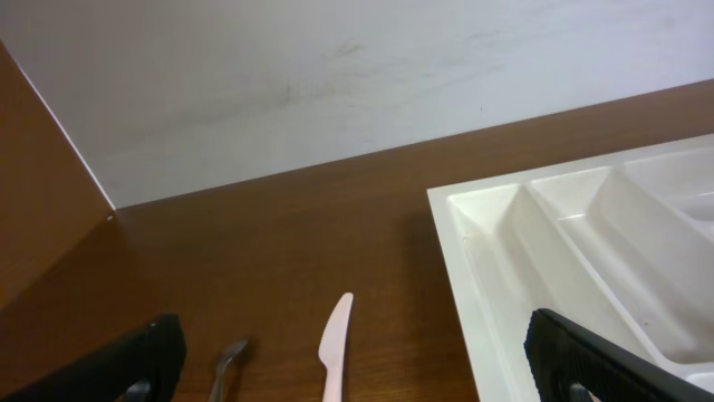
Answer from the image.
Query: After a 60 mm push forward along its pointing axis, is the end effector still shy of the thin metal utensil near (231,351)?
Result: yes
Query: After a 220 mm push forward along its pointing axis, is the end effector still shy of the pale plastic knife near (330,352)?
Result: no
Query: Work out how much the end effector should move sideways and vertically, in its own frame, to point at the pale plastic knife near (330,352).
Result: 0.022 m to the left and 0.164 m down
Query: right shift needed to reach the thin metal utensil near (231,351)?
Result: no
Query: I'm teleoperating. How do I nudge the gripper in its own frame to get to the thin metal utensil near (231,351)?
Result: 0.109 m to the left, 0.179 m down and 0.150 m forward
